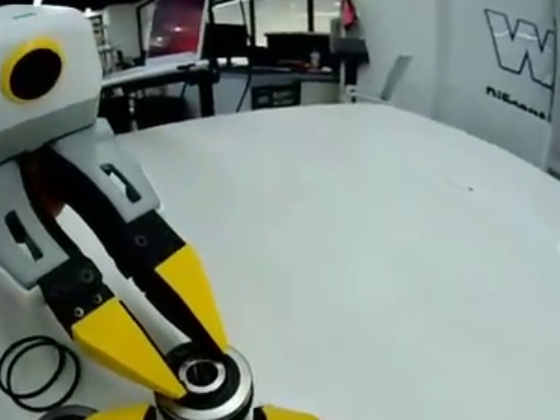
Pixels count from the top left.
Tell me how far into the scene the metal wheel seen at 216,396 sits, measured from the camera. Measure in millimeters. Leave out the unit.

107

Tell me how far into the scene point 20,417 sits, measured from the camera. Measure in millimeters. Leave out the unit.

89

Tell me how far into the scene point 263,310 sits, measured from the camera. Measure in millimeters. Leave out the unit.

173

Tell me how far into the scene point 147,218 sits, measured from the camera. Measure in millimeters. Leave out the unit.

126

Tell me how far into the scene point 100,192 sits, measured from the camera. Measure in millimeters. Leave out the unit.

120

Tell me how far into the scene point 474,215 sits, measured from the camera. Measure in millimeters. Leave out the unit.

299

